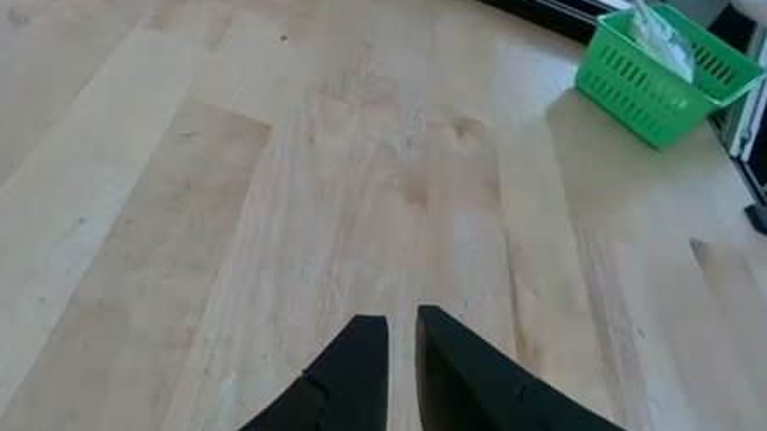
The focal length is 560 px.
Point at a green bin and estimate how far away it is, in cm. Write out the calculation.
Pixel: (660, 102)
Edge pixels: (597, 29), (712, 110)
Size in the image = √((712 - 597)² + (110 - 29)²) = 141 px
Actual size ≈ 10.2 cm
Depth = focal length · actual size / size in the image = 560 · 10.2 / 141 = 40.5 cm
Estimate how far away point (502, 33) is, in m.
0.488
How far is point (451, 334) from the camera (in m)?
0.091
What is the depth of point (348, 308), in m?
0.245
